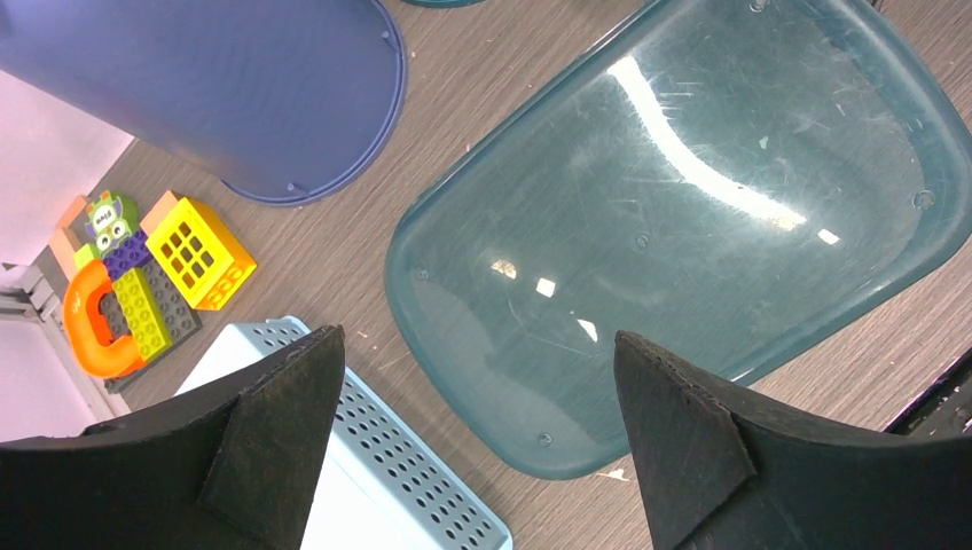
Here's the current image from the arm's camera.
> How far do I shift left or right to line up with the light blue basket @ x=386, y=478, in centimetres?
Left: 6.8 centimeters
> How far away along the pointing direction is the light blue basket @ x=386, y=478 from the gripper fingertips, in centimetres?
3.4 centimeters
